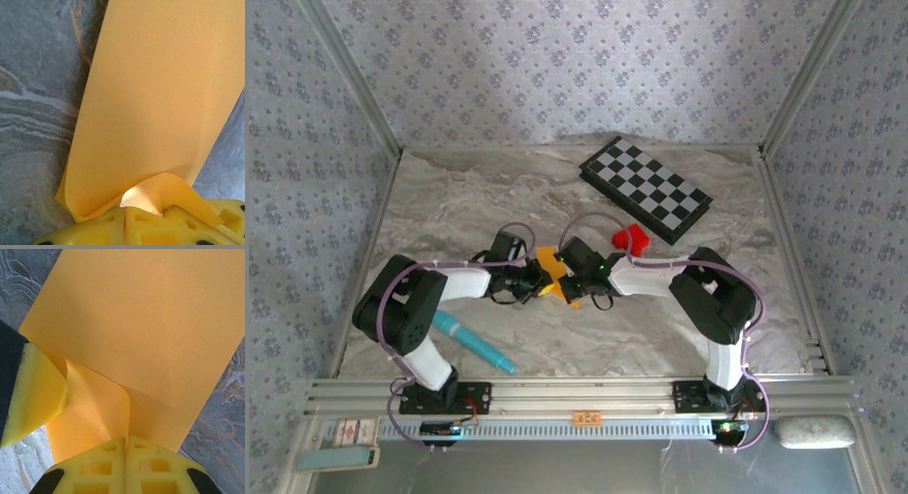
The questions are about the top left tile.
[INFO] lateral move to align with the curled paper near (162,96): right by 0.5 inches
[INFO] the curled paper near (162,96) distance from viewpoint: 3.1 inches
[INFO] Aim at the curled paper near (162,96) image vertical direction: up
